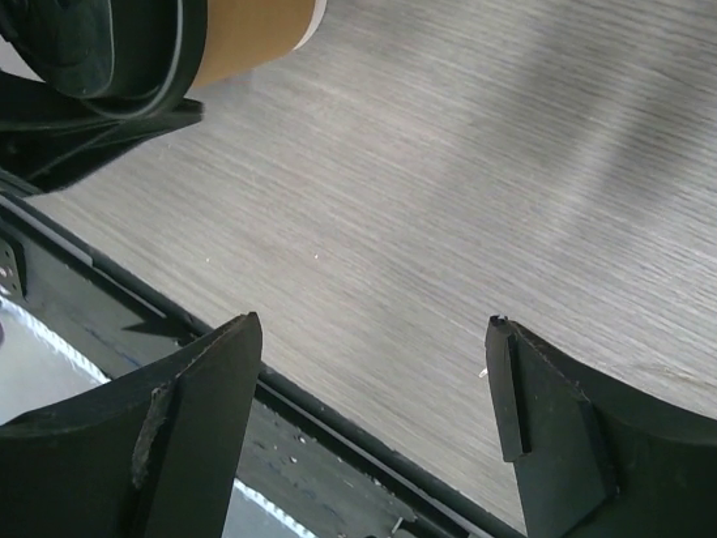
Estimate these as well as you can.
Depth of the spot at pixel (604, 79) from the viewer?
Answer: 17.9 cm
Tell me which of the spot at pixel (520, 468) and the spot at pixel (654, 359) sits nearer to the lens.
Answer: The spot at pixel (520, 468)
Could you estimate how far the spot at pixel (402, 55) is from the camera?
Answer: 21.5 cm
